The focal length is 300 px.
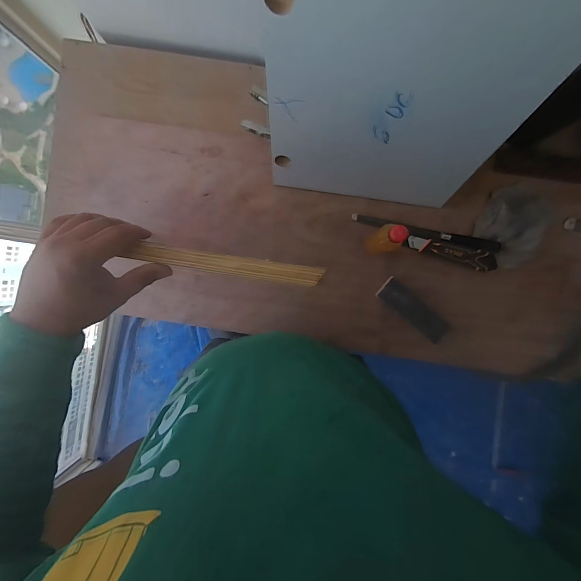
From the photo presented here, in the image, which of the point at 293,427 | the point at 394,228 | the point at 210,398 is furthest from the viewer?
the point at 394,228

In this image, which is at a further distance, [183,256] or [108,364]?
[108,364]

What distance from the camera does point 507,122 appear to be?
1.538 ft

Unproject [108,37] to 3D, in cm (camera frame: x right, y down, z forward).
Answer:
(-45.1, -62.7, 75.1)

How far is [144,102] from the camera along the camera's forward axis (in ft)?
2.397

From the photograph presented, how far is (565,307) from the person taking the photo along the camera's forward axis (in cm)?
61.9

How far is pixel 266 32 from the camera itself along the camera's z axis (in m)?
0.722

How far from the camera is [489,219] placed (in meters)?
0.687

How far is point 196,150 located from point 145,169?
12.6 centimetres

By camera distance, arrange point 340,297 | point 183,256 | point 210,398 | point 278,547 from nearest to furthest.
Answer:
point 278,547, point 210,398, point 183,256, point 340,297

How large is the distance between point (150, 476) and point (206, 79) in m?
0.776

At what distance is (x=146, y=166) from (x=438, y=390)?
1.345 meters

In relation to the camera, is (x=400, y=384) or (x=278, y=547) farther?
(x=400, y=384)

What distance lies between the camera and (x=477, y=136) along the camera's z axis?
517mm

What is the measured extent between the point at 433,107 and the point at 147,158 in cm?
61.3

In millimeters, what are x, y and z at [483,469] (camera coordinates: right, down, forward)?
(841, 778, 1319)

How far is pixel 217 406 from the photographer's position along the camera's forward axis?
260mm

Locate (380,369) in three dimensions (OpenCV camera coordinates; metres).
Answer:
(0.398, 0.349, 1.337)

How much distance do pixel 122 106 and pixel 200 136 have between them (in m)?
0.207

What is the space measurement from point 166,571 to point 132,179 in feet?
2.480

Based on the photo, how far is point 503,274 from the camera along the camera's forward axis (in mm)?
710

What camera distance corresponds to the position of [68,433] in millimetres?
761

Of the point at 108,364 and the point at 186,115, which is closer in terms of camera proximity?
the point at 186,115
